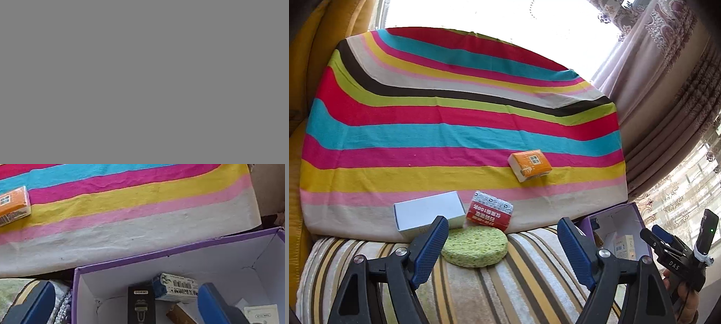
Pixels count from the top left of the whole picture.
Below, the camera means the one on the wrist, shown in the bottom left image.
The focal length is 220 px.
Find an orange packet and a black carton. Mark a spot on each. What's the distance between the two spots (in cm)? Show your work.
Orange packet: at (8, 206), depth ≈ 29.1 cm
Black carton: at (141, 314), depth ≈ 27.8 cm
Gap in the image plane ≈ 24.6 cm
Depth gap = 29.1 - 27.8 = 1.3 cm
Straight-line distance = sqrt(gap in the image plane^2 + depth gap^2) = sqrt(24.6^2 + 1.3^2) = 24.6 cm
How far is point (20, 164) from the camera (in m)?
0.419
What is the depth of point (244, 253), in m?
0.299
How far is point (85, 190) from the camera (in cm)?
34.3
